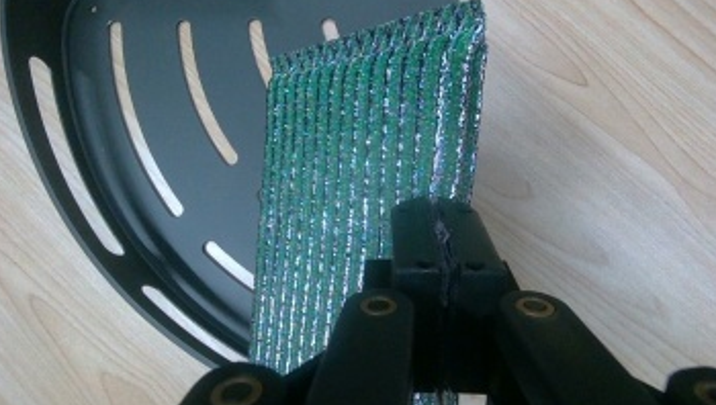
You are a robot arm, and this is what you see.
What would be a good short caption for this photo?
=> Gripper holding a green scouring pad
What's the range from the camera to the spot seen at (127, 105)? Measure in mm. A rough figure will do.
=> ~254 millimetres
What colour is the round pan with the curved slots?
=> Black
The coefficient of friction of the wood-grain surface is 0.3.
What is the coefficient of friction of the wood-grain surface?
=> The wood-grain surface has a coefficient of friction of 0.3.
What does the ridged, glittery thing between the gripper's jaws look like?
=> A scouring pad
